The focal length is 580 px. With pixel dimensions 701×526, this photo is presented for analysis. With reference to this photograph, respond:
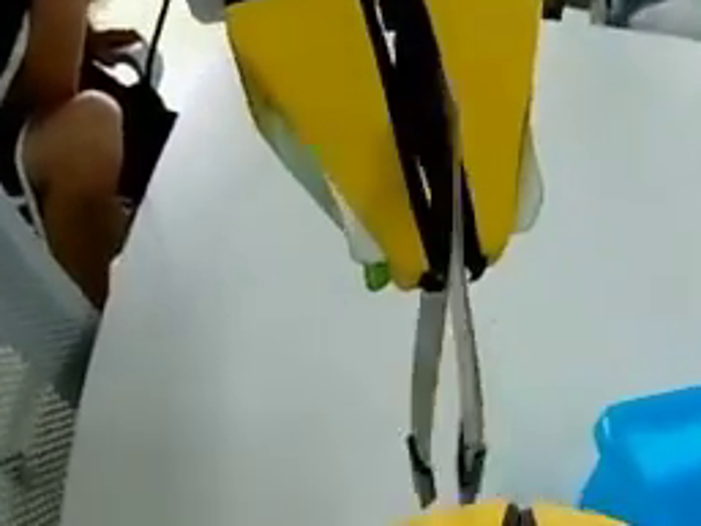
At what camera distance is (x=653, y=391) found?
23.4 cm

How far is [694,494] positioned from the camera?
18.7cm

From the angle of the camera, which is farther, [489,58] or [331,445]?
[331,445]

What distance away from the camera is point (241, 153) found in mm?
396

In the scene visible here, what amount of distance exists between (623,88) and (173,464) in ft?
1.72

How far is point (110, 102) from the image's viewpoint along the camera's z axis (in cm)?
63.6

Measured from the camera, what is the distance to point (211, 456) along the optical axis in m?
0.22

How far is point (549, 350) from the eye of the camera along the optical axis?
0.26 metres

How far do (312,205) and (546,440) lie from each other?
0.20 m

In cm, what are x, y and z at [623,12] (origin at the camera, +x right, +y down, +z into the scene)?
(106.7, -105.0, 201.7)

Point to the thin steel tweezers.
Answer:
(429,363)

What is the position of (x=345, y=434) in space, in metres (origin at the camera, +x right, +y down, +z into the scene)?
(-0.005, 0.069, 0.227)

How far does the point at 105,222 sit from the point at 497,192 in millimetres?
666

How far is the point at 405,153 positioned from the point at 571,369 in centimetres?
19.7

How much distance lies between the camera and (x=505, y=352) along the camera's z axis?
257 millimetres

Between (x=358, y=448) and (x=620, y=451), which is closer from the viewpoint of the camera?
(x=620, y=451)

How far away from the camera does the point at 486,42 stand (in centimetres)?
8.4

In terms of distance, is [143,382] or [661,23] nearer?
[143,382]
